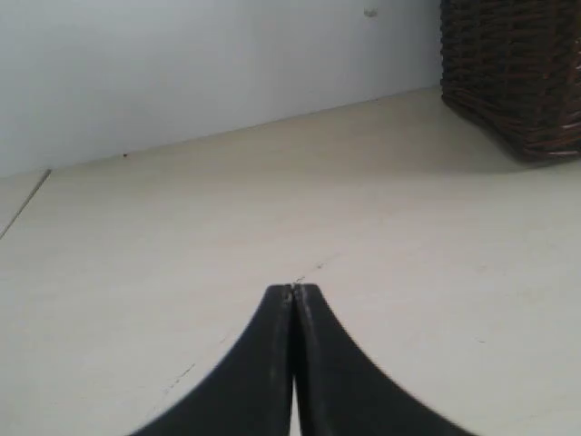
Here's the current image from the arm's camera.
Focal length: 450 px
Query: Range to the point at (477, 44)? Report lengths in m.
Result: Depth: 0.496m.
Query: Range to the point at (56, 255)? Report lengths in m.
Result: Depth: 0.499m.
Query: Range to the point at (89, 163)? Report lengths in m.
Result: Depth: 0.698m.
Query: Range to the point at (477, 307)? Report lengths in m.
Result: Depth: 0.328m.
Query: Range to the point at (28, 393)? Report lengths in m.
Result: Depth: 0.345m.
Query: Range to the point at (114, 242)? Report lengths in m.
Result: Depth: 0.499m.
